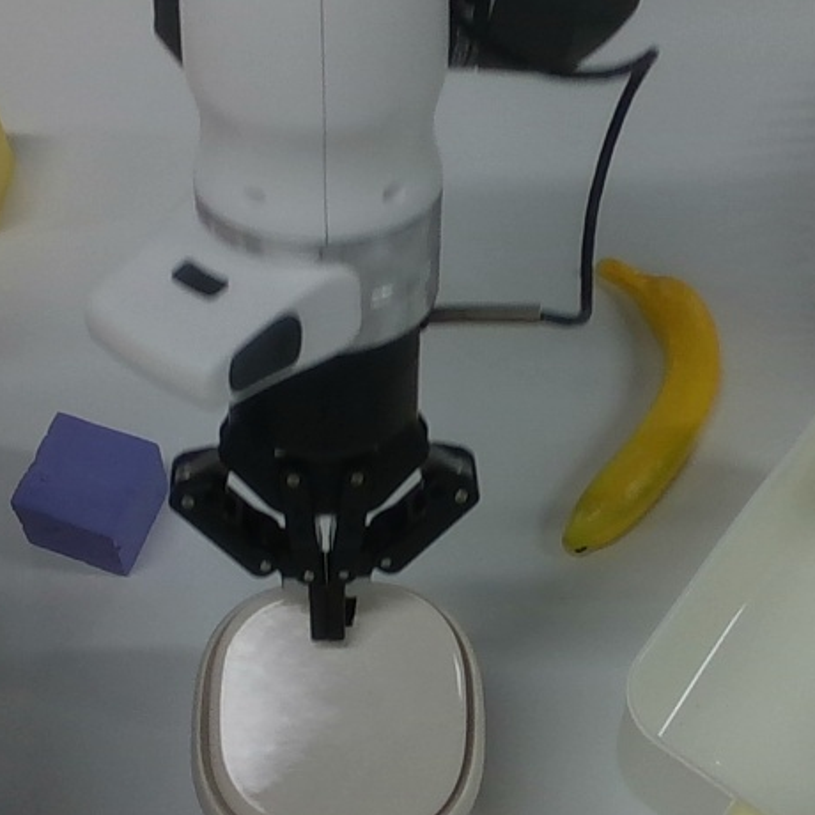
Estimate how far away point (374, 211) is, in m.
0.521
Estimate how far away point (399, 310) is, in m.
0.553
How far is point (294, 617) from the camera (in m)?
0.692
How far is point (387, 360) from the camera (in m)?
0.574
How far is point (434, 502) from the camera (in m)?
0.645
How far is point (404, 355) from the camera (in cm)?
58.3
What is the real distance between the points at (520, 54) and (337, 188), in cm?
12.3
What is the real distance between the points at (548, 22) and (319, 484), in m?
0.200
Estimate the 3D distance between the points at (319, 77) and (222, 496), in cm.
21.3
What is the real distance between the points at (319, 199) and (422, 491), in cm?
16.9
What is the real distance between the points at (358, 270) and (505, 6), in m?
0.115
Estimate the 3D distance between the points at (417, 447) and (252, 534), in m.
0.092
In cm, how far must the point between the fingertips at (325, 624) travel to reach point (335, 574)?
4.6
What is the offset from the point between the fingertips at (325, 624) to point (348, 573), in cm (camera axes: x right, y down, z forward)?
1.2, -2.6, -3.8
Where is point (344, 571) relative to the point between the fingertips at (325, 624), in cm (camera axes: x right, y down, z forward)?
1.1, -2.6, -3.9
